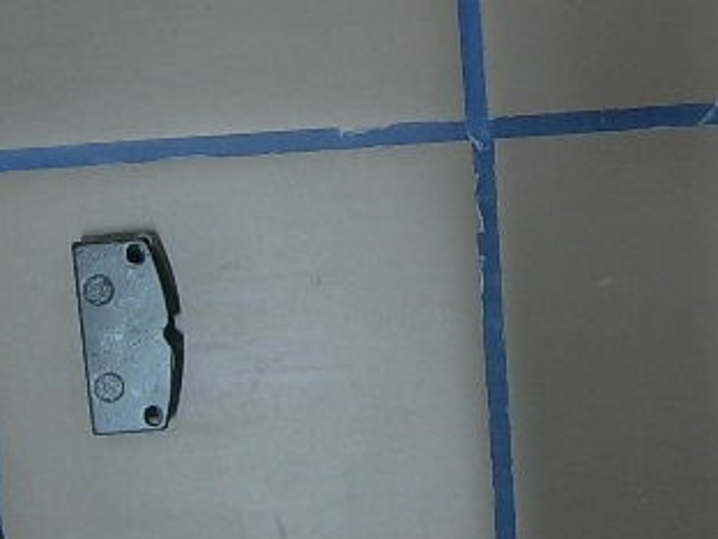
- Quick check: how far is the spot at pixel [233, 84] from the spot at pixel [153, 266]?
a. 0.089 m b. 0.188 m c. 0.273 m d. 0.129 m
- a
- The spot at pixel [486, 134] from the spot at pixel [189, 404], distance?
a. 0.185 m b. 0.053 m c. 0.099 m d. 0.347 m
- a
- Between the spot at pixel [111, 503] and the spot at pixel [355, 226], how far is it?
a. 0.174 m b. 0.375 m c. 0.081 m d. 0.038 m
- a
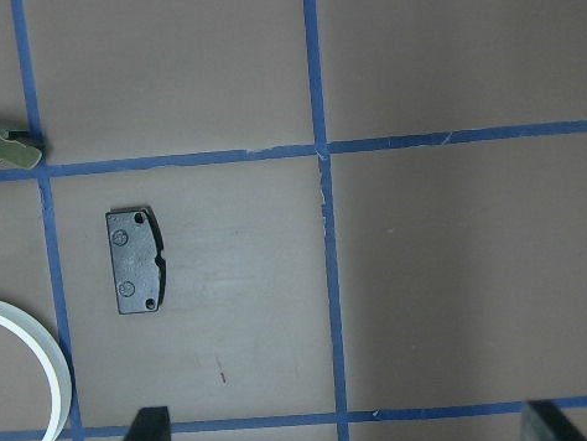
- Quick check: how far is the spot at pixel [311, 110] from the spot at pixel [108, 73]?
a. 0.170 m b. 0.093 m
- a
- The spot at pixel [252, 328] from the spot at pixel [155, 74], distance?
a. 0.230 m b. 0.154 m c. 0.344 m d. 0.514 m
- a
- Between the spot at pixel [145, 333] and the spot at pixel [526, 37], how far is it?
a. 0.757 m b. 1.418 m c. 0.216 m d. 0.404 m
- d
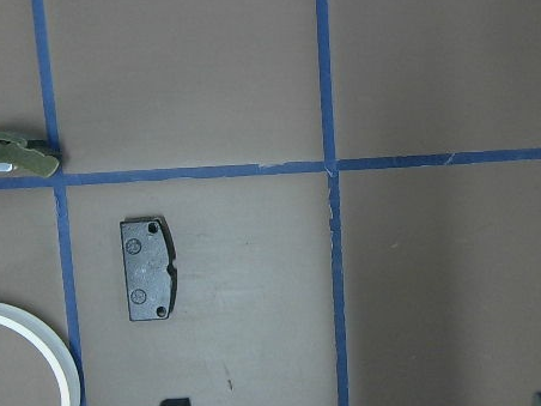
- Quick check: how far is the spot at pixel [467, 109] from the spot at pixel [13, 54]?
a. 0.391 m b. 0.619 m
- a
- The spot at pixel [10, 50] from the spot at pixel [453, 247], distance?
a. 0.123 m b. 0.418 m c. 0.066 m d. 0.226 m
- b
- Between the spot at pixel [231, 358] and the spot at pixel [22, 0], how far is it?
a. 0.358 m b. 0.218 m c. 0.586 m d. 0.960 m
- a
